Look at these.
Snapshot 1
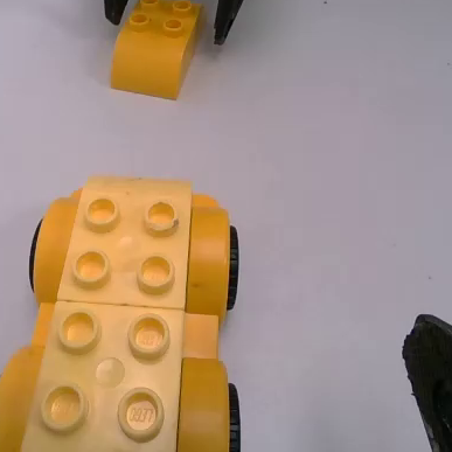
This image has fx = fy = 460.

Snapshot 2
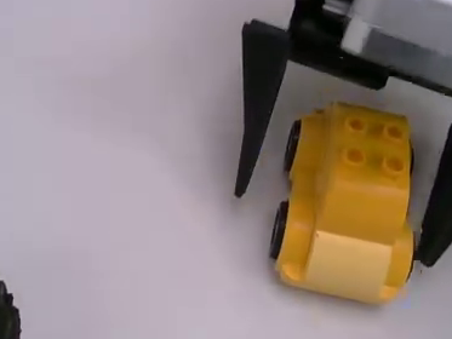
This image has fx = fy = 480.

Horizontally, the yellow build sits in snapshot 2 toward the right.
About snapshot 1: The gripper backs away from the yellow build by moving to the right.
